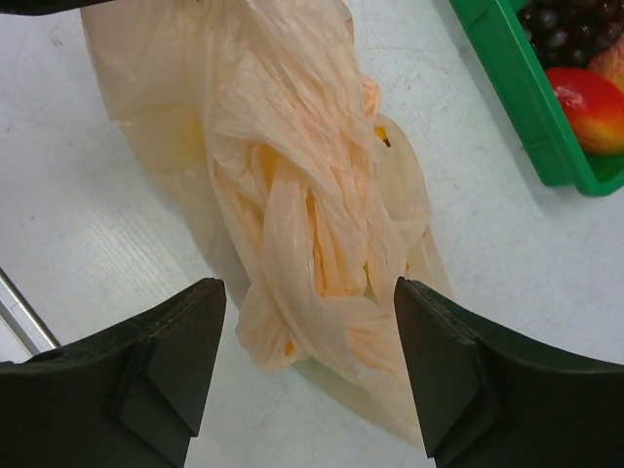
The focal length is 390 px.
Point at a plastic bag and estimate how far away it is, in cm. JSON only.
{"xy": [241, 101], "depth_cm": 14.9}
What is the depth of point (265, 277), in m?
0.186
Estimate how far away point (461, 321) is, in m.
0.095
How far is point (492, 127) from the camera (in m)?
0.365
